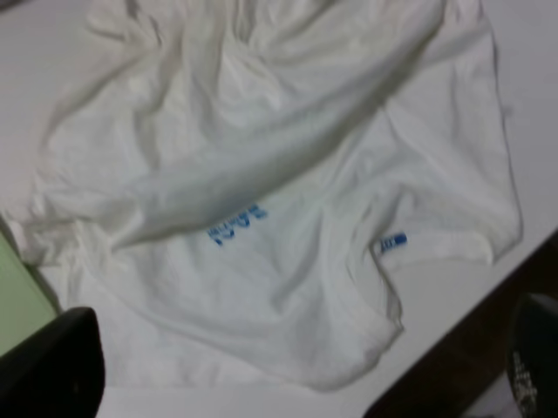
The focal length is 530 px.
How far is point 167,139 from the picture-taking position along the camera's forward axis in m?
0.510

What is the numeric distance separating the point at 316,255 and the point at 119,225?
0.165 m

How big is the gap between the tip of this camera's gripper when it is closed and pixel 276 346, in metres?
0.309

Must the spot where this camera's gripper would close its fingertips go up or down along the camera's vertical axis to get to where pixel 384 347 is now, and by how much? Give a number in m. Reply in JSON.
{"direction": "down", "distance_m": 0.078}

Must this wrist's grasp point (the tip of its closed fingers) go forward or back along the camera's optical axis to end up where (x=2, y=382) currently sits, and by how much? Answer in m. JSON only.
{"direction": "back", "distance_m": 0.033}

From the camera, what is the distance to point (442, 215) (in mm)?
484

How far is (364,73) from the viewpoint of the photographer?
501 mm

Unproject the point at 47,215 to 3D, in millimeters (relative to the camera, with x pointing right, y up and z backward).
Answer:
(-202, -3, -458)

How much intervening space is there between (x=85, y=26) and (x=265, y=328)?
382 mm

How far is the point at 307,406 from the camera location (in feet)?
1.332

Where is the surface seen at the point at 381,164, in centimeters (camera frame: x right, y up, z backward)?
(9.3, 4.6, -50.6)

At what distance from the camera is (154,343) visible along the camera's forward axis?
1.380ft

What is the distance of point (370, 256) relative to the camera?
45.3 centimetres

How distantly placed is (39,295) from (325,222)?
24.4 centimetres

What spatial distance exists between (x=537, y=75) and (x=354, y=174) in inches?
9.90

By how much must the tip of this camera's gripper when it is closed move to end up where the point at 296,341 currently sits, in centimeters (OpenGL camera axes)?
(0.7, -7.4, -30.1)

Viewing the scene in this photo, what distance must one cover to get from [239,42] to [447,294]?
0.333m

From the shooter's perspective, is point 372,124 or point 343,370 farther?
point 372,124

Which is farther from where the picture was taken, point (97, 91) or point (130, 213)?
point (97, 91)

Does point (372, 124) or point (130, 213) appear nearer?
point (130, 213)

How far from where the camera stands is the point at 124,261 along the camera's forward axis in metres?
0.447

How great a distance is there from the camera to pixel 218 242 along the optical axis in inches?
17.87

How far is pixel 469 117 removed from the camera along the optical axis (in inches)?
21.38

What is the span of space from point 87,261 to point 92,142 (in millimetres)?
124

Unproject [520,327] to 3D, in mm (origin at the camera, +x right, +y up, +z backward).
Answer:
(53, -26, -119)
